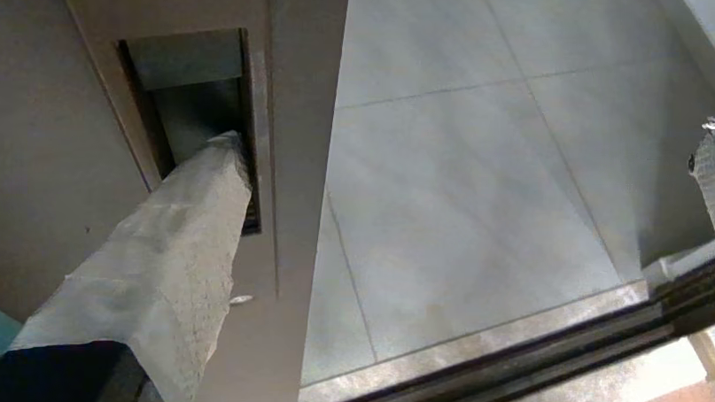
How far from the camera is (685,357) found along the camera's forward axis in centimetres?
111.9

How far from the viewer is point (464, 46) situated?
4.871ft

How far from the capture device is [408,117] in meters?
1.381

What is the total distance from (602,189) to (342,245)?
2.131ft

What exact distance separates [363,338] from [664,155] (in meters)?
0.905

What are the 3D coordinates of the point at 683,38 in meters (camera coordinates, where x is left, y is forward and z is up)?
(-0.960, 1.580, 0.480)

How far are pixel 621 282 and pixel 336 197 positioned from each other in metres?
0.672

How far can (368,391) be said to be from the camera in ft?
3.717

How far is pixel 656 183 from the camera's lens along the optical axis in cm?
137.6

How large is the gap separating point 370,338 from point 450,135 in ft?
1.693

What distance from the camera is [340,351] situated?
1.157 meters

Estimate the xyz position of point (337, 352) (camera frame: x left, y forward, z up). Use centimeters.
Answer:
(3.7, 115.7, -29.8)

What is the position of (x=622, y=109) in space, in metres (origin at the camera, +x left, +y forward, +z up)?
(-0.705, 1.457, 0.245)

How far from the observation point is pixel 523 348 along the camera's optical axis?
116.3cm

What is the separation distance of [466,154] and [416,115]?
6.04 inches

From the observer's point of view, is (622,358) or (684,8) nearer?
(622,358)

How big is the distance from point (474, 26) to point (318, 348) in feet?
3.043

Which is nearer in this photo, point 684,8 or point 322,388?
point 322,388

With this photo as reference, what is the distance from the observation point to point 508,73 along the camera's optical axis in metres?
1.464

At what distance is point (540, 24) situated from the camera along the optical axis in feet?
5.056
